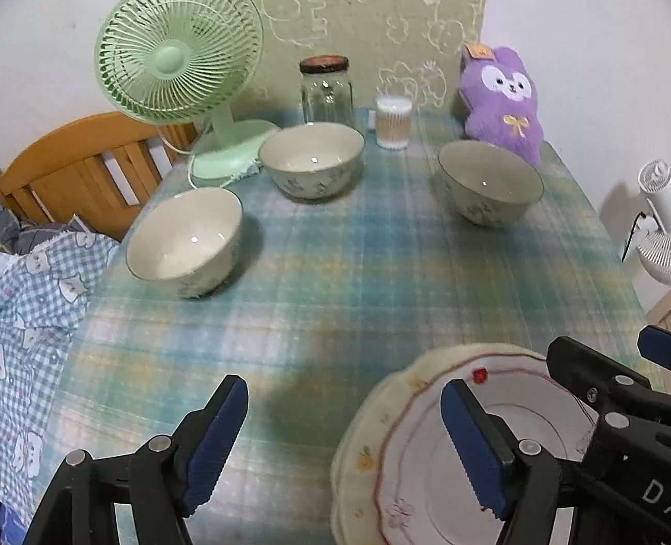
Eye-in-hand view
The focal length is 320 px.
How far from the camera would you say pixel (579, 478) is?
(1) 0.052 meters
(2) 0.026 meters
1
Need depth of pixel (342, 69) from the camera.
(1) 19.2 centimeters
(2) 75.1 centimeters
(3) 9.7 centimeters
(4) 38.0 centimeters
4
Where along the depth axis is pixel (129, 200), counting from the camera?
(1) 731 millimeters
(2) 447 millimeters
1
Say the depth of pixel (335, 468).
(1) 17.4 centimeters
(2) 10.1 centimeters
1
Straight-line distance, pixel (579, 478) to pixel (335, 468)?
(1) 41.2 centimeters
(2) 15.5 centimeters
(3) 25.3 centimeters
2
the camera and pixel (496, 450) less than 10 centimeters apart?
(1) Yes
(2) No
1
